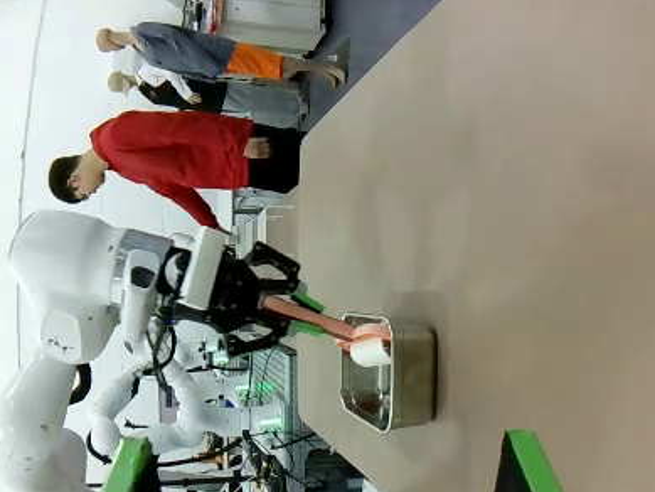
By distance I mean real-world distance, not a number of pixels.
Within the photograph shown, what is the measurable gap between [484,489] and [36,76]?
4.74 meters

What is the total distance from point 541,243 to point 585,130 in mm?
98

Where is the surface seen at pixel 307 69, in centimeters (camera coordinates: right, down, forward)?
(-13.2, -113.5, 384.2)

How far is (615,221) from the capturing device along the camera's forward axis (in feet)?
1.25

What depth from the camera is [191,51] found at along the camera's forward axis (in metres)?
3.60

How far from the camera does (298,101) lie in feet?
14.33

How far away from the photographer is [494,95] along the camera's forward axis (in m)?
0.54

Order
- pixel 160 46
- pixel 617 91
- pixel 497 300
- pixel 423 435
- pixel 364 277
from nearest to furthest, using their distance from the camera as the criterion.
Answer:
pixel 617 91, pixel 497 300, pixel 423 435, pixel 364 277, pixel 160 46

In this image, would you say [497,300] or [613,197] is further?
[497,300]

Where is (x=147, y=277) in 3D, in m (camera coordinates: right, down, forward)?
(-0.176, 0.029, 0.579)

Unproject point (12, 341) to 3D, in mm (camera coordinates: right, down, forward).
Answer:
(-2329, 670, 4077)

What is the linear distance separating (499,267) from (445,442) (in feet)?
0.67

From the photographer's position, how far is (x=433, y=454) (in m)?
0.64

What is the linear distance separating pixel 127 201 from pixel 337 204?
3.81m

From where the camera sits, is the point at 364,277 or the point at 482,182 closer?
the point at 482,182

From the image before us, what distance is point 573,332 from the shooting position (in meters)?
0.42

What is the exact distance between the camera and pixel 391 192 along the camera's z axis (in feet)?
2.57

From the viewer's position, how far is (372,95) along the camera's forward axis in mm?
859

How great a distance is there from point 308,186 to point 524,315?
0.77 meters

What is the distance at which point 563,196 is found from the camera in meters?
0.44

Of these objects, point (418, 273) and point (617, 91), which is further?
point (418, 273)

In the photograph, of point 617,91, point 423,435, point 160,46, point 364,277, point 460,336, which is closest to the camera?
point 617,91

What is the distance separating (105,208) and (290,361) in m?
2.79
